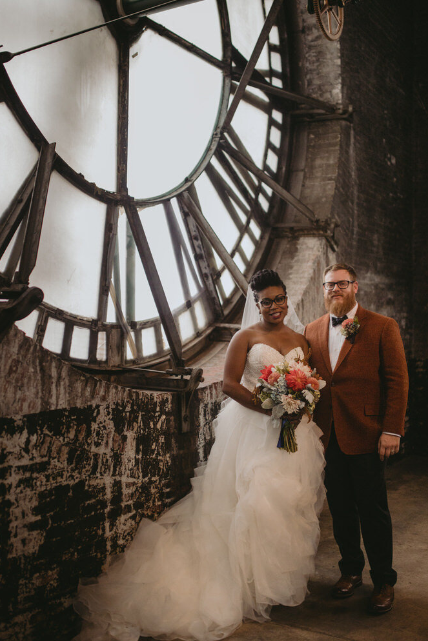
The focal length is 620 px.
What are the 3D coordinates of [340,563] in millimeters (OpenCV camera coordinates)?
(705, 1357, 3423)

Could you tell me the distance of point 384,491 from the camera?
10.6 ft

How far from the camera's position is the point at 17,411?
2690mm

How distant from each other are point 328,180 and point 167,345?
2440mm

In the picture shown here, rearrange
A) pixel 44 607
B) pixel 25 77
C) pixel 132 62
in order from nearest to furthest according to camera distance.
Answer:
pixel 44 607, pixel 25 77, pixel 132 62

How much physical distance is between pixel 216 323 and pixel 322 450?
1.94 metres

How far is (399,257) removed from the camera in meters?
7.21

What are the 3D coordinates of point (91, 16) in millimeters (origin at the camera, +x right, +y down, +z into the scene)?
(-770, -1911, 3868)

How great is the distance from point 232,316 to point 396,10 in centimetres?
450

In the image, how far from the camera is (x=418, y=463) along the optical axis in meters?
6.91

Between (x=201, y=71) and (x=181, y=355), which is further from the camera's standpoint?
(x=201, y=71)

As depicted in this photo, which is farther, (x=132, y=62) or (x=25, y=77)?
(x=132, y=62)

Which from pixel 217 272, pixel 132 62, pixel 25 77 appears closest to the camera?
pixel 25 77

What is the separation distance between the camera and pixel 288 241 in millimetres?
5821

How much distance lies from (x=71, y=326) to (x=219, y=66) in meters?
2.69

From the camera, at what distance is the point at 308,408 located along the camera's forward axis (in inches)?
129

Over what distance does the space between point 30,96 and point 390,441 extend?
2.70m

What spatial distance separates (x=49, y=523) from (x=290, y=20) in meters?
5.24

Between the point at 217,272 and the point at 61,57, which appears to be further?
the point at 217,272

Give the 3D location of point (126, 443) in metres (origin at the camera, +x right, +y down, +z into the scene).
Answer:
(-0.47, 0.67, 3.33)

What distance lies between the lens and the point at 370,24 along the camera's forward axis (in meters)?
6.58

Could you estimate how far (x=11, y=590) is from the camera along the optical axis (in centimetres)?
267

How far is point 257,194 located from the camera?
5679 mm
